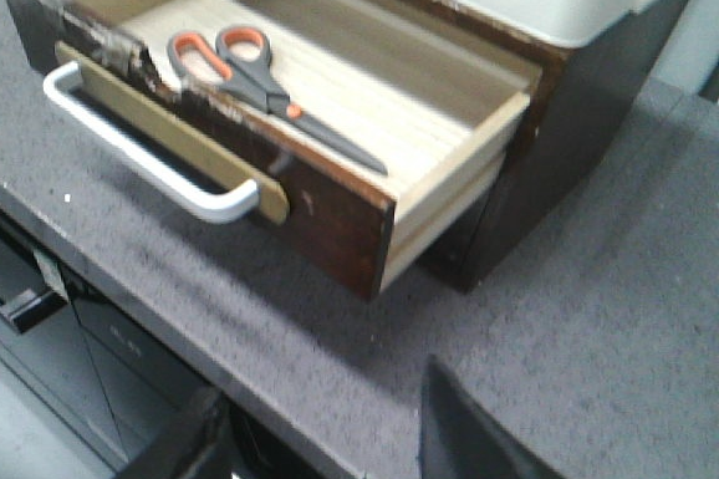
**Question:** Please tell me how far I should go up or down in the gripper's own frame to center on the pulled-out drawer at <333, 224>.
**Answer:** down: 0.022 meters

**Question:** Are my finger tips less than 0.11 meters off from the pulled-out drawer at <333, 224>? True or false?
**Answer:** false

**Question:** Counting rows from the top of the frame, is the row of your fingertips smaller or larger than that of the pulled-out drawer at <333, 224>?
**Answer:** larger

